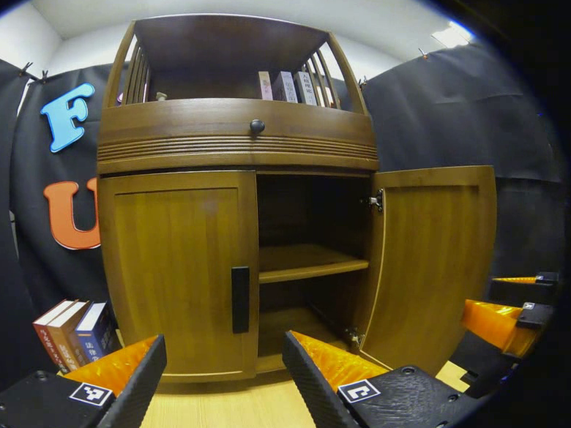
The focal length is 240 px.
**Question:** The shoe cabinet at (239, 132): less than 0.2 m from camera?
**Answer:** no

**Question:** What's the 3D distance point (373, 125) to the shoe cabinet at (239, 132)?
**Answer:** 1.125 m

**Question:** Estimate how far from the lens point (275, 287) is.
**Answer:** 0.810 m

**Question:** What's the camera's distance to point (294, 273)?
**Answer:** 0.431 m

**Question:** Which has more distance from the camera: point (150, 157) or point (69, 285)?
**Answer:** point (69, 285)

**Question:** distance from camera to point (158, 360)?
**Answer:** 0.101 m

**Question:** How far apart are point (150, 157) and point (158, 360) in real space, point to point?
**Answer:** 0.329 m

**Question:** Find the distance between point (294, 273) and point (397, 223).
**Answer:** 0.232 m

